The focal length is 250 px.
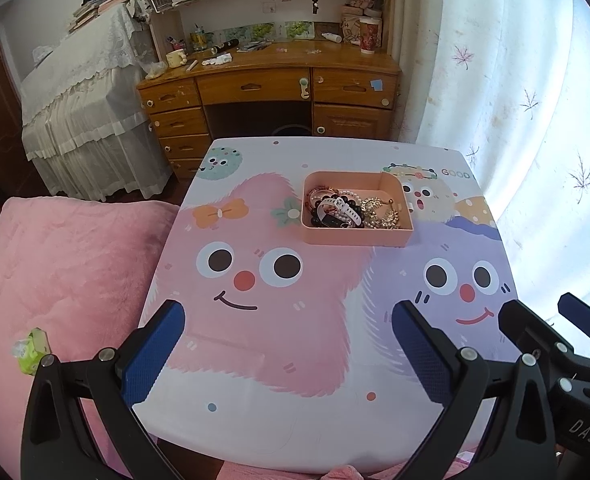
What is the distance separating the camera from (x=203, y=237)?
1.432 ft

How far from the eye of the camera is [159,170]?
132.7cm

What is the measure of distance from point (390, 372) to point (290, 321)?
0.537 feet

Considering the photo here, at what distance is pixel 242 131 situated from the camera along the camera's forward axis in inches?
53.42

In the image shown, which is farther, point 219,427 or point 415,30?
point 415,30

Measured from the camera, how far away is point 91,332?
0.458m

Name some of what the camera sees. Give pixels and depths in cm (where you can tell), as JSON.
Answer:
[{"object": "pink tray", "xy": [356, 237], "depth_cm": 39.0}, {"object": "cartoon-print table", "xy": [296, 376], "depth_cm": 30.3}, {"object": "white curtain", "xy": [518, 105]}, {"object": "pink bed cover", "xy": [62, 279]}, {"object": "green tissue pack", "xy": [34, 350]}, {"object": "wooden desk", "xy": [272, 89], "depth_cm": 88.2}]

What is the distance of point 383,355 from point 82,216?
39.65 inches

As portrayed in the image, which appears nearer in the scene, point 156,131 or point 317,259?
point 317,259

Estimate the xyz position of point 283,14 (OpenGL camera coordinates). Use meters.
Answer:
(-0.054, 1.246, -0.954)

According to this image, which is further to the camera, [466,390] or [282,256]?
[282,256]

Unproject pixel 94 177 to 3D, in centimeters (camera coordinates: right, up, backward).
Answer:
(-137.5, 40.2, -124.5)

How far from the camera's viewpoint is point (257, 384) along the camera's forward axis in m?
0.299

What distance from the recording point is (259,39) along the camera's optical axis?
1093 mm

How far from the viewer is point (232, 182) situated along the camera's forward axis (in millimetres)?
510

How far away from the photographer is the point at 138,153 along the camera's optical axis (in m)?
1.143

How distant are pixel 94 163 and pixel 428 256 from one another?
181.0cm

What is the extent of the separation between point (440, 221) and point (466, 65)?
1.395ft
